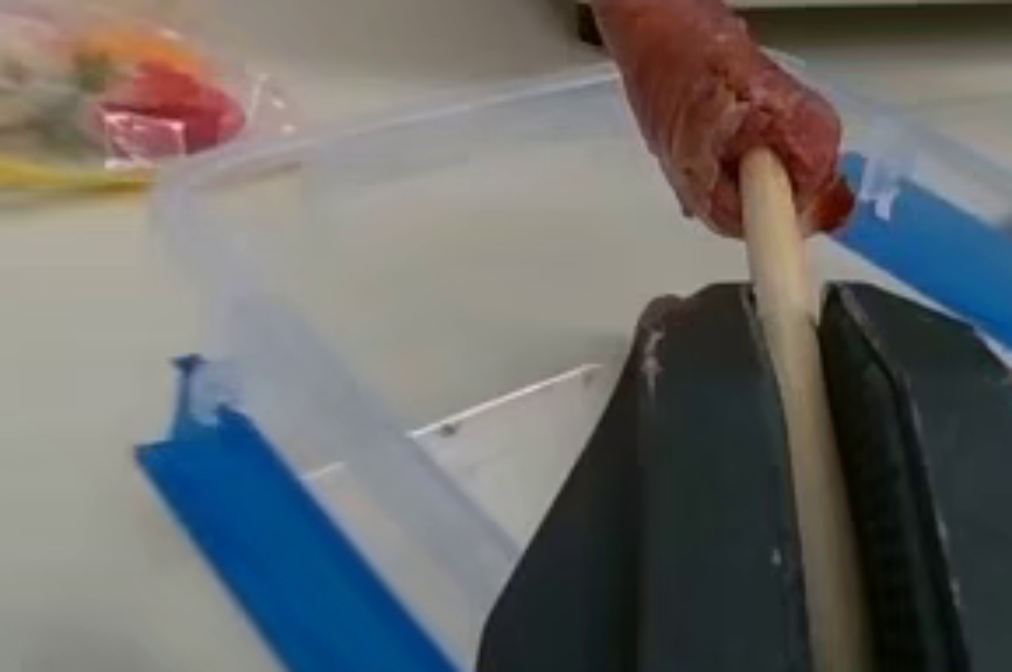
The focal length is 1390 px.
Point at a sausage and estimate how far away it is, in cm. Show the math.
Pixel: (712, 99)
Opposite edges: (657, 155), (763, 53)
Span in the image = sqrt((763 - 657)**2 + (155 - 53)**2) = 147 px
Actual span ~ 1.4 cm
Depth = focal length * actual span / span in the image = 1390 * 1.4 / 147 = 13.2 cm
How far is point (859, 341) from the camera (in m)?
0.086
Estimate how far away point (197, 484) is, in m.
0.224
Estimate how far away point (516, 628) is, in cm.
6.8
